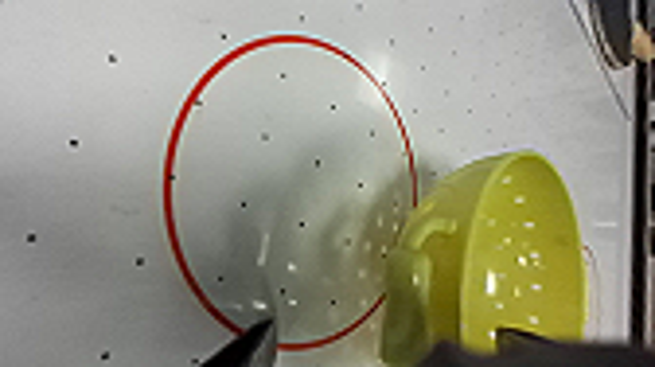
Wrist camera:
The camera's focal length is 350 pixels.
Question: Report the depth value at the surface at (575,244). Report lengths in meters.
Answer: About 0.176 m.

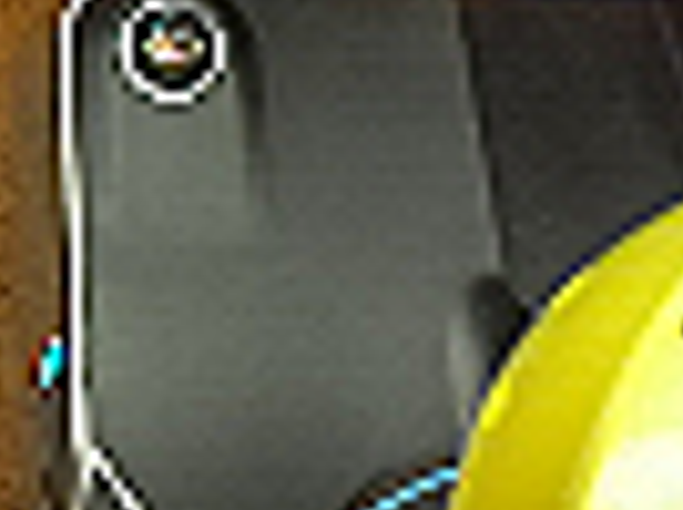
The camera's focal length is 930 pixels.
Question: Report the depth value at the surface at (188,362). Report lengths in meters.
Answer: About 0.443 m.

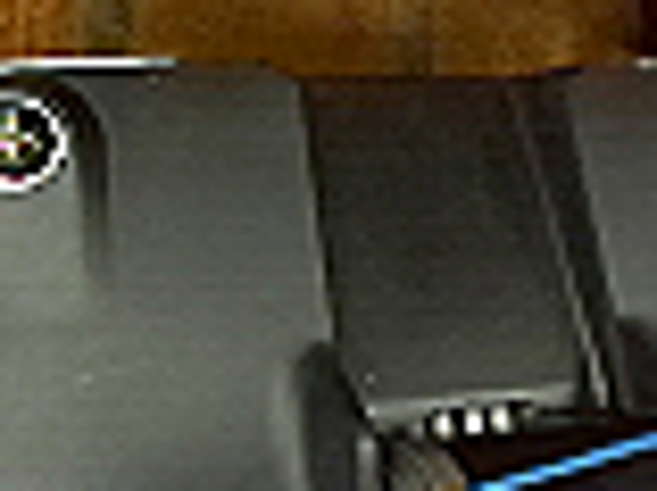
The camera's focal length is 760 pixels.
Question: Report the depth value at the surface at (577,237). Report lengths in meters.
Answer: About 0.532 m.

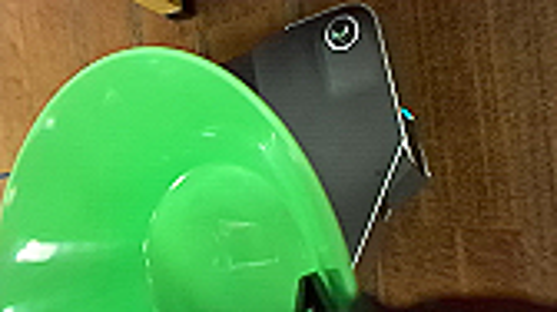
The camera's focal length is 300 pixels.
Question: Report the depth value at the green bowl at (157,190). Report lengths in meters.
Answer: About 0.192 m.

